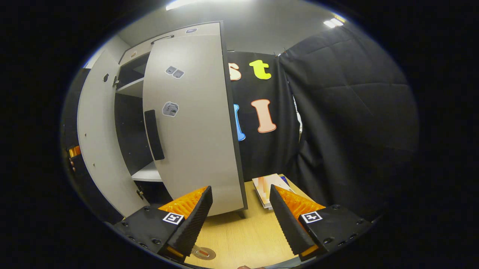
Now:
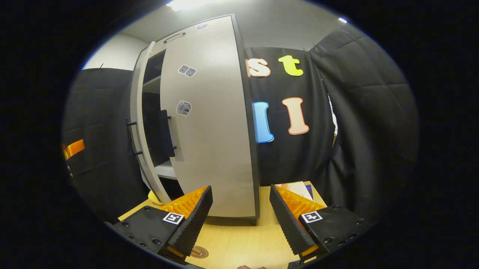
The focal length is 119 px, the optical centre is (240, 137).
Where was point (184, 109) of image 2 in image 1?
[171, 110]
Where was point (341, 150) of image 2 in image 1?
[307, 144]
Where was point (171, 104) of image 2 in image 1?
[157, 104]
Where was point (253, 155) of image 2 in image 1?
[237, 152]
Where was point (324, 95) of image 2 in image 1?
[289, 96]
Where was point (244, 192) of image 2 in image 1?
[231, 186]
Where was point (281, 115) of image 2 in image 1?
[250, 115]
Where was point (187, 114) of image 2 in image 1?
[174, 115]
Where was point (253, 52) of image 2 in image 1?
[227, 56]
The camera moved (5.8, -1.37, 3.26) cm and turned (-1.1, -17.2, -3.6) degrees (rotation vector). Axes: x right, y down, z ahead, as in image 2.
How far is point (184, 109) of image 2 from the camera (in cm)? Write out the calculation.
In image 1: (171, 110)
Lens distortion: too large to triangulate
Estimated depth ~ 28.5 cm
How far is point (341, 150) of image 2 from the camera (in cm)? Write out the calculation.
In image 1: (307, 144)
Lens distortion: too large to triangulate
Estimated depth ~ 66.6 cm
